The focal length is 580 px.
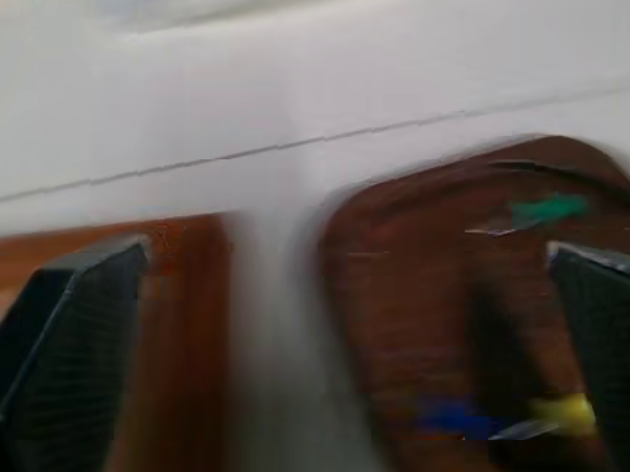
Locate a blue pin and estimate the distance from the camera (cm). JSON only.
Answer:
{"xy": [453, 421], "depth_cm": 13.0}

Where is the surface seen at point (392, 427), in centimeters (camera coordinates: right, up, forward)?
(1.8, -4.4, 13.4)

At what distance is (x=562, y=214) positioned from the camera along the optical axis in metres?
0.16

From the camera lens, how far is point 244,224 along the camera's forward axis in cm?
18.0

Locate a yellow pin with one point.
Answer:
(563, 412)

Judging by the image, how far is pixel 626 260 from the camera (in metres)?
0.09

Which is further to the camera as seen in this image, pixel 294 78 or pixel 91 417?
pixel 294 78

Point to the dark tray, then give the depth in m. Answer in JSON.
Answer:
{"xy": [424, 319], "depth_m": 0.145}

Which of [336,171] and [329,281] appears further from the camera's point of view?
[336,171]

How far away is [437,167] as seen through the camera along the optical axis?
187 millimetres

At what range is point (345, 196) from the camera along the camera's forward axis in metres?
0.18

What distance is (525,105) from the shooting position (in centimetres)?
20.2

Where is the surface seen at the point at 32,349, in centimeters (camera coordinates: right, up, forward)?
(-3.1, -1.3, 6.1)

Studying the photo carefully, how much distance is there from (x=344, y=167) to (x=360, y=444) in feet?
0.30

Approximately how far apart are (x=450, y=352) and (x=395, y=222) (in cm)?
4.1

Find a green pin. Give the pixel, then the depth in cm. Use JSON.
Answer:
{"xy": [548, 212], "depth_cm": 16.1}

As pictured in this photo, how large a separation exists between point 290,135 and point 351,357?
0.307 ft

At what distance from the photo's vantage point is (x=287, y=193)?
0.19 meters

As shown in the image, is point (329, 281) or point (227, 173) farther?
point (227, 173)

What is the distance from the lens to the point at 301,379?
0.475 feet

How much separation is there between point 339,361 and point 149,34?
190 millimetres
